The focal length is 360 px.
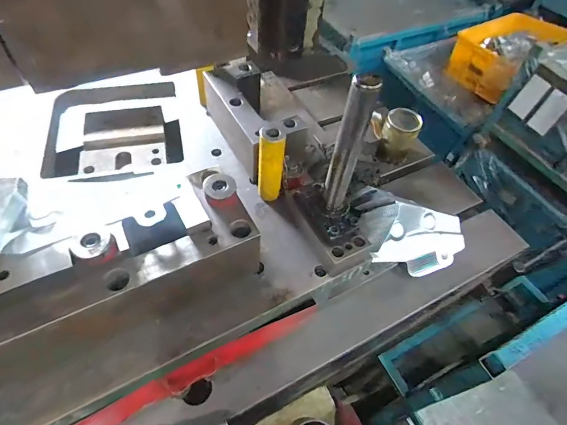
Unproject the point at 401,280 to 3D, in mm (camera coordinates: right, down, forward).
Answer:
(236, 136, 720)

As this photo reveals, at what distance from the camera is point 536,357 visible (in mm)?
1211

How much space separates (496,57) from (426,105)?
1.418 ft

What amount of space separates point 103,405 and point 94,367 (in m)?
0.054

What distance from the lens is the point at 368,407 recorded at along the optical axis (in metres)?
1.249

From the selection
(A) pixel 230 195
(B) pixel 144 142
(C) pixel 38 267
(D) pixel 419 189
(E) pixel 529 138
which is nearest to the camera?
(C) pixel 38 267

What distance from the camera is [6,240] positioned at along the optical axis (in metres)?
0.400

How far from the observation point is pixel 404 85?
6.632ft

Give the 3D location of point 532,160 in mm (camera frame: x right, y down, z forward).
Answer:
(1084, -227, 1568)

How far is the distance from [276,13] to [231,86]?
7.16 inches

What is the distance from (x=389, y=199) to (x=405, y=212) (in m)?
0.037

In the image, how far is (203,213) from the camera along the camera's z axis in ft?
1.555

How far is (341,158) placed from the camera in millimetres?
458

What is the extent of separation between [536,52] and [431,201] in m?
0.998

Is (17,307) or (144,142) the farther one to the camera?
(144,142)

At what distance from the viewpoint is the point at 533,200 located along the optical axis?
1612mm

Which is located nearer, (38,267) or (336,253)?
(38,267)

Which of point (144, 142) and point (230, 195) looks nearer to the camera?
point (230, 195)

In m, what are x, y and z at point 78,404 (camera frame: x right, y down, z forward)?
(-0.258, 0.241, 0.451)

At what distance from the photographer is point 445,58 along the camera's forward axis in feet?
7.272

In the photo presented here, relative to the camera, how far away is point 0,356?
413 mm

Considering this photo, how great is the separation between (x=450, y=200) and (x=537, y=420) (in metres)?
0.687

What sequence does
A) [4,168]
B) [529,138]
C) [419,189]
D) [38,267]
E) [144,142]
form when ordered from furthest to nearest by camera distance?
[529,138], [419,189], [144,142], [4,168], [38,267]
